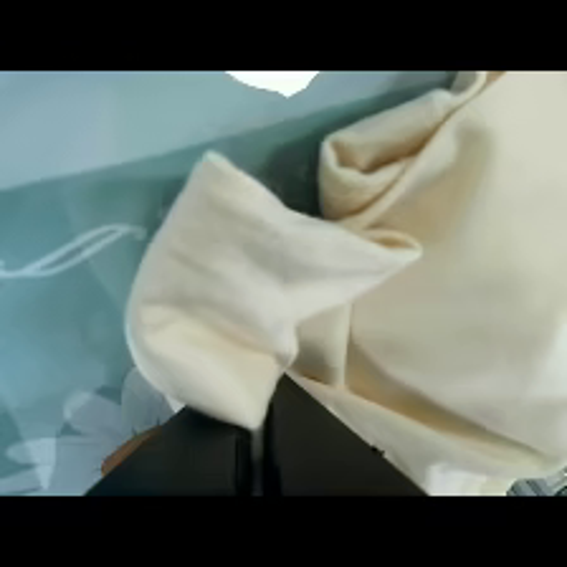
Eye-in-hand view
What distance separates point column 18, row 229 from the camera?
12.2 centimetres.

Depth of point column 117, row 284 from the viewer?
14.9 centimetres.

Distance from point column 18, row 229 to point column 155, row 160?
3.1 centimetres.

